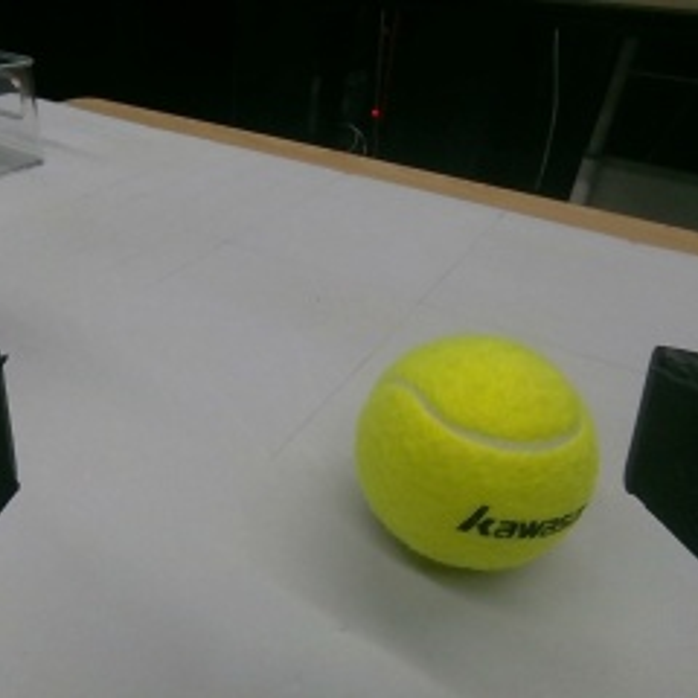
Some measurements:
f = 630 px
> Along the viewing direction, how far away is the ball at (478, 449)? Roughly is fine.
approximately 6 in
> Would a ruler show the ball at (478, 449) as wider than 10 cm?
no
